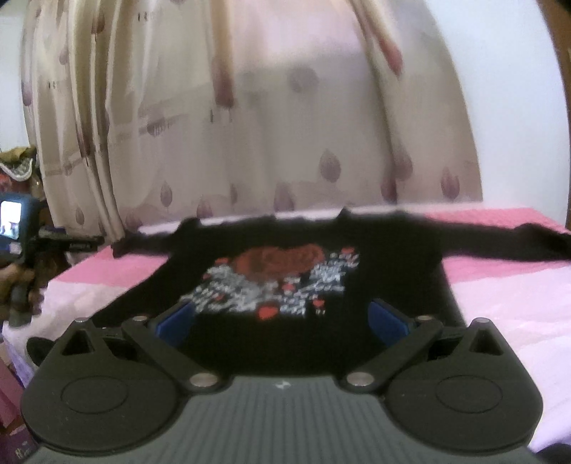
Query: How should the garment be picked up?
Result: Pinch a fold or edge of the fabric gently and lift it slowly so it doesn't snag or stretch.
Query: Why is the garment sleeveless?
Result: It isn't sleeveless; it has long sleeves spread out to the sides.
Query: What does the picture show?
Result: A gripper faces a dark long-sleeved garment with a floral design, spread out on a pink and white surface in front of a pale, leaf-patterned backdrop.
Query: Estimate the distance between the camera and the black sweater @ (271, 257). Use a full sentence.
Result: Measured from the camera, the black sweater @ (271, 257) is 16.5 inches away.
